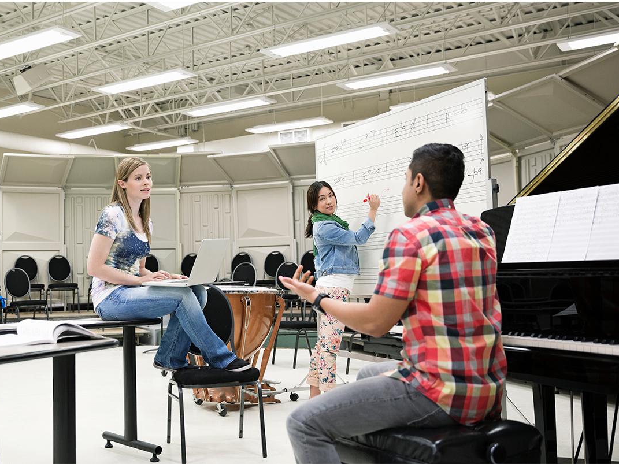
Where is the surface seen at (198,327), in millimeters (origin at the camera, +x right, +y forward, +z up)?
(-545, 2917, -471)

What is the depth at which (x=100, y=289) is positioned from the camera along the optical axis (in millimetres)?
2934

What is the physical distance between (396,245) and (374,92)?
1165cm

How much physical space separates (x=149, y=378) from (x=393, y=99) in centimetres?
895

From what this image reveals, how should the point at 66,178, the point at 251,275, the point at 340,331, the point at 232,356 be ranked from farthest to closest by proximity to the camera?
the point at 66,178 > the point at 251,275 > the point at 340,331 > the point at 232,356

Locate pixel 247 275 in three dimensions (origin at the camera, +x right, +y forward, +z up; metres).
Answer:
(-0.92, 8.81, -0.65)

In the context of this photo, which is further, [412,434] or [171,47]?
[171,47]

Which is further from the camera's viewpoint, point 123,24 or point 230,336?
point 123,24

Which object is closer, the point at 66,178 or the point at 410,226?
the point at 410,226

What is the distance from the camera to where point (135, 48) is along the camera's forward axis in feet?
34.1

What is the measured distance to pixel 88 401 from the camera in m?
4.51

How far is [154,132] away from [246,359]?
11092mm

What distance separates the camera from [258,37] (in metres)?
11.2

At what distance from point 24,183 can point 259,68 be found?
539 centimetres

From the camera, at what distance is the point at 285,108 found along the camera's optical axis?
14.2 meters

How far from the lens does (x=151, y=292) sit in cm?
283

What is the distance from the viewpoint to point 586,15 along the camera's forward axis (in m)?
10.3

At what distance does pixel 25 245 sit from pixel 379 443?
391 inches

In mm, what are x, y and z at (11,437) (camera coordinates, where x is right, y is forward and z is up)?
(-1783, 3533, -1229)

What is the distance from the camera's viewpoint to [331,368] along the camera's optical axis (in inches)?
155

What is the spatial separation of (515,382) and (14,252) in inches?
338

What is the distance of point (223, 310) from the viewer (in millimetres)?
3543

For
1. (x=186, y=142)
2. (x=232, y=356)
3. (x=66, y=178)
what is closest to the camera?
(x=232, y=356)
